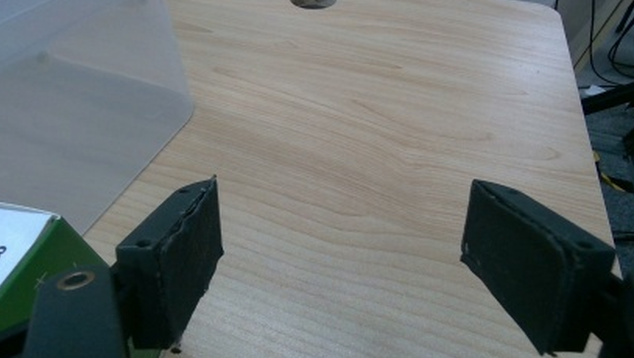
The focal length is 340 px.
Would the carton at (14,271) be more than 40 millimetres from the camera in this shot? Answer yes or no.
yes

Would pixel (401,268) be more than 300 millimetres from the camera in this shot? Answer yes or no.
no

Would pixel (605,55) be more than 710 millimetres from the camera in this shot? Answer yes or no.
yes

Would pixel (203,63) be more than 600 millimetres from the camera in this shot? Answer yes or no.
no

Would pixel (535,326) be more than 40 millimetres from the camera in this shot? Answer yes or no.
yes

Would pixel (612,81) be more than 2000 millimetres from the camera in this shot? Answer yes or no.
no

